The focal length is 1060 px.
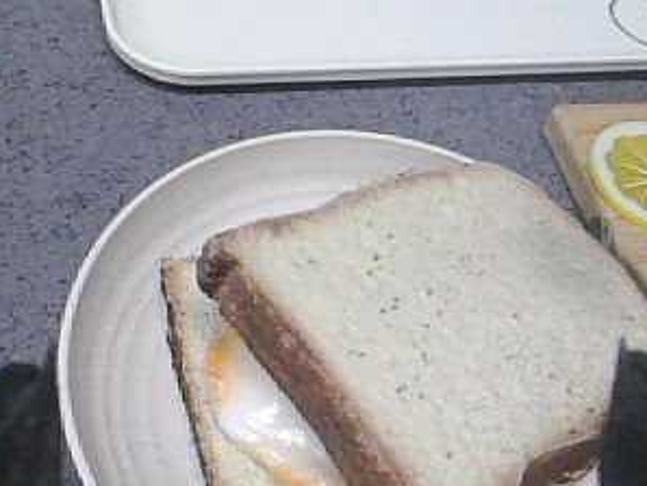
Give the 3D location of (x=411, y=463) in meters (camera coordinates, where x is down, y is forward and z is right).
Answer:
(0.057, 0.280, 0.023)

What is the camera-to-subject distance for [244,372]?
321mm

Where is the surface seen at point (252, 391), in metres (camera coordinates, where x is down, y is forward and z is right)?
(0.044, 0.318, -0.021)

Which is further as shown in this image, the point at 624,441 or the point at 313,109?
the point at 313,109

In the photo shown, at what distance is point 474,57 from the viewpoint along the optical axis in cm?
46.2

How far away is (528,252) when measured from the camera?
35.3 cm

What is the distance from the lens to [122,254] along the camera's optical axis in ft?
1.151

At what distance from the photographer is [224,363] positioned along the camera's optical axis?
0.323 meters

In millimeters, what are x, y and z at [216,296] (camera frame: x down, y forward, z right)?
(15, 310, -31)

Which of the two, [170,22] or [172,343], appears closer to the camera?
[172,343]

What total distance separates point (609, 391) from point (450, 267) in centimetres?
5.9

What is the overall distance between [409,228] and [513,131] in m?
0.136

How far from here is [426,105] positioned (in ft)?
1.492

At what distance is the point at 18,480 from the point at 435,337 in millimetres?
222

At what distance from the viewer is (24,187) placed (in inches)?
15.13

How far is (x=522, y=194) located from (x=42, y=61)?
0.198 meters

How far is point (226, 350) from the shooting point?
32.5 centimetres

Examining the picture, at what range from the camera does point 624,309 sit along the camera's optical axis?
35.3cm

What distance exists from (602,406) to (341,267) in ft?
0.285

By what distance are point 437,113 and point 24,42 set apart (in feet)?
0.570

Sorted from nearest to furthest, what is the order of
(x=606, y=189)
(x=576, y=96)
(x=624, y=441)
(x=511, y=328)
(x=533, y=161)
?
(x=624, y=441) < (x=511, y=328) < (x=606, y=189) < (x=533, y=161) < (x=576, y=96)

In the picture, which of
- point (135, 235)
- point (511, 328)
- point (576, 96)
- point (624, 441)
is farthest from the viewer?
point (576, 96)

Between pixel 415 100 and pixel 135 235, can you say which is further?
pixel 415 100
